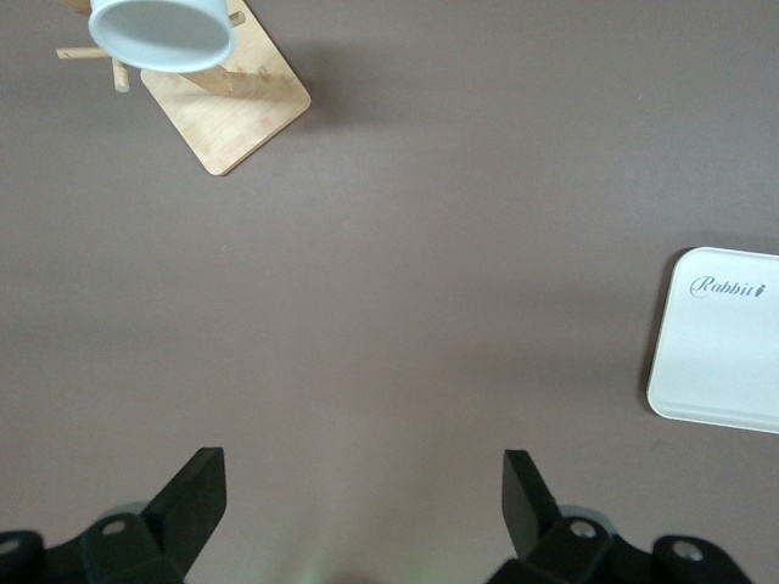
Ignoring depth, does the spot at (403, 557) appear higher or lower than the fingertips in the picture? lower
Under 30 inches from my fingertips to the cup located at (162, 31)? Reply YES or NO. YES
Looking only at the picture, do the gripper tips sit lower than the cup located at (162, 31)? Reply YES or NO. YES
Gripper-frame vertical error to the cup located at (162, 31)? up: 9.3 inches
